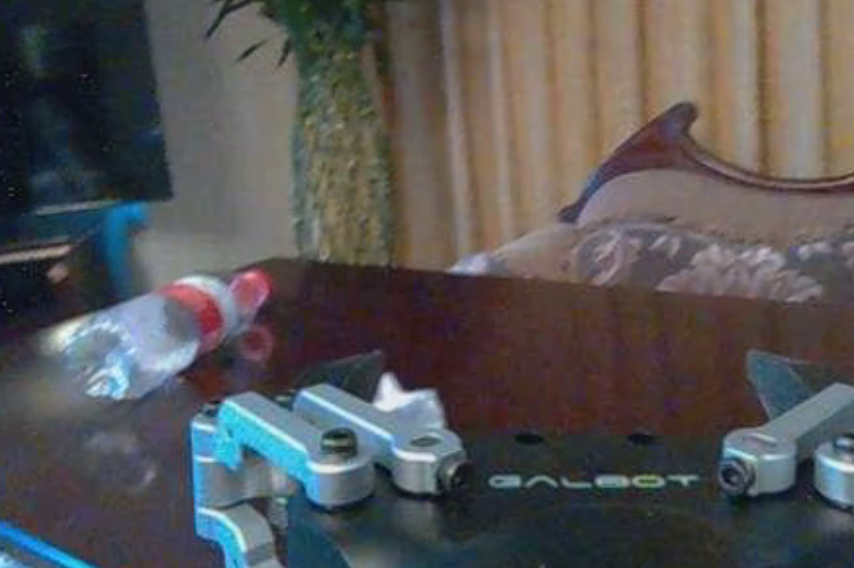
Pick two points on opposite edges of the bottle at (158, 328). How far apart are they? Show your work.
True size ≈ 5.9 cm
Edge pixels: (145, 294), (176, 374)
Size in the image = √((176 − 145)² + (374 − 294)²) = 86 px
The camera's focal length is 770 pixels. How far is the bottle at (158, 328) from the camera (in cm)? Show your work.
Depth = focal length × true size ÷ size in the image = 770 × 5.9 ÷ 86 = 52.8 cm
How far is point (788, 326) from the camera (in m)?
0.541
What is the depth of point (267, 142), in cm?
300.5
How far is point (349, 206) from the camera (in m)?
2.372
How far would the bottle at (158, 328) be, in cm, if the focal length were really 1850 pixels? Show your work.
Depth = focal length × true size ÷ size in the image = 1850 × 5.9 ÷ 86 = 126.9 cm
